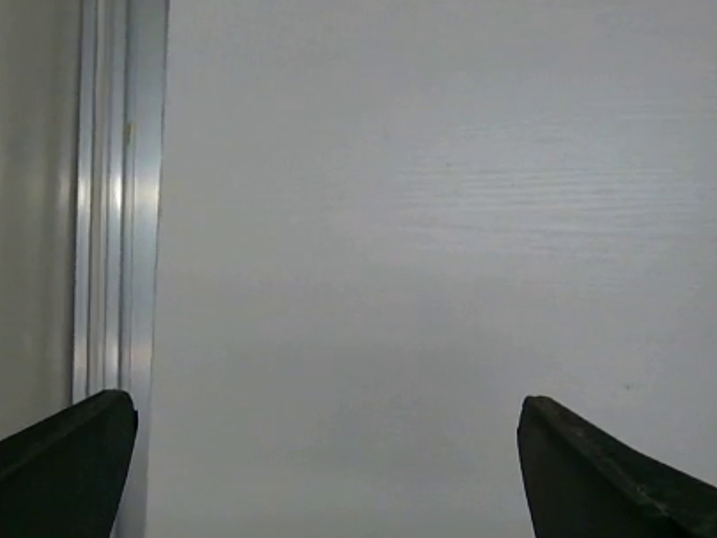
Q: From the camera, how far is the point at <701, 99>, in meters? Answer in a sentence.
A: Relative to the camera, the point at <701, 99> sits at a depth of 0.433 m.
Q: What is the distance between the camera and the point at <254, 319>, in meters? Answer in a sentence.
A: The point at <254, 319> lies at roughly 0.449 m from the camera.
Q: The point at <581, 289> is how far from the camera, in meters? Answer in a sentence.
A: The camera depth at the point at <581, 289> is 0.428 m.
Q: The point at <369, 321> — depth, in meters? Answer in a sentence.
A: The point at <369, 321> has a depth from the camera of 0.440 m.
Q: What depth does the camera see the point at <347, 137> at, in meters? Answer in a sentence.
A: The photo places the point at <347, 137> at a depth of 0.454 m.
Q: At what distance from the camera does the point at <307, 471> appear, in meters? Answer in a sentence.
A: The range from the camera to the point at <307, 471> is 0.434 m.
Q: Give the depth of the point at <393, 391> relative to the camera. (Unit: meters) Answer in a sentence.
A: The point at <393, 391> appears at a camera distance of 0.434 m.
